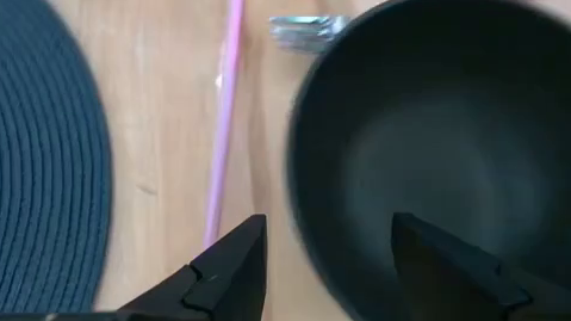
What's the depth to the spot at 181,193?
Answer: 8.0 in.
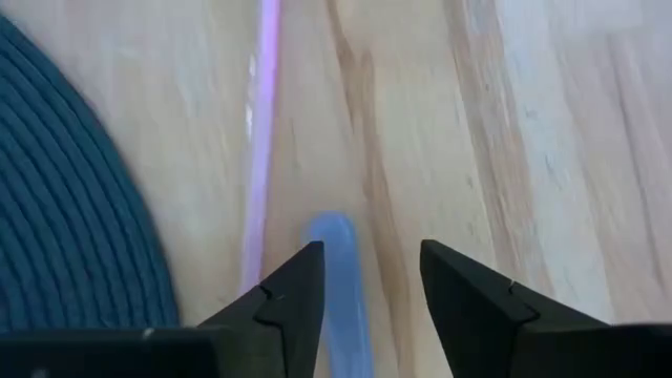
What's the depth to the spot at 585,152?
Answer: 5.4 in.
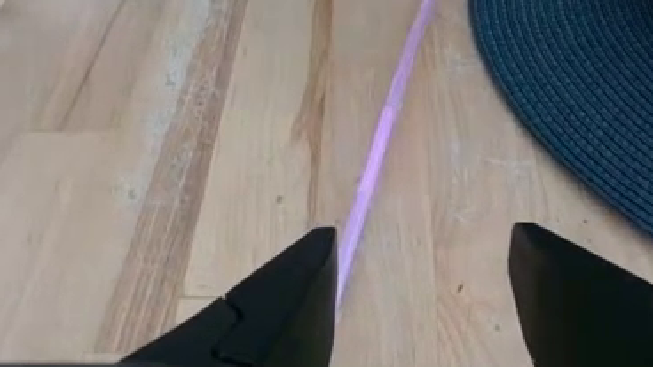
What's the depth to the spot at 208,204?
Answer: 9.5 in.
